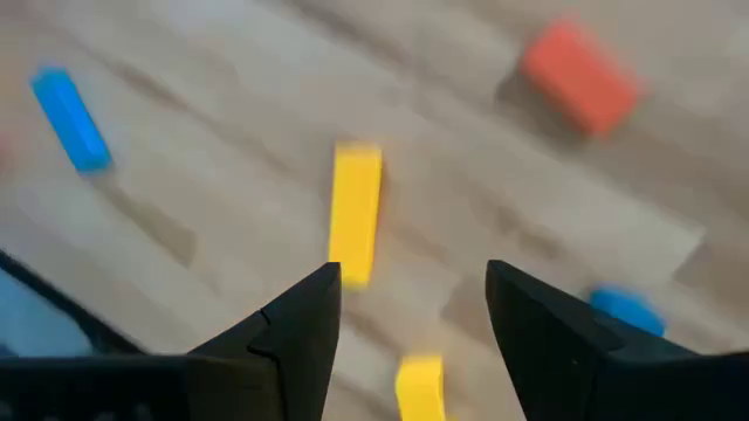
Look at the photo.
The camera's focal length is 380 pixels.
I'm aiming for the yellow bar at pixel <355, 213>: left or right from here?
Left
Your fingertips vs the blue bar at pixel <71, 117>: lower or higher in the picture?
Lower
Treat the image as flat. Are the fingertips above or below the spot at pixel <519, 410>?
Above
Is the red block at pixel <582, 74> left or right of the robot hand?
Right
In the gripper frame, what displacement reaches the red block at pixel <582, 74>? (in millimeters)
Right by 97mm, up by 54mm, forward by 120mm
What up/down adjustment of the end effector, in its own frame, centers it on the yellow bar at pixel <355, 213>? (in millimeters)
Down by 34mm
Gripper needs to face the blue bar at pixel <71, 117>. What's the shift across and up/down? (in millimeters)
Left by 260mm, up by 21mm
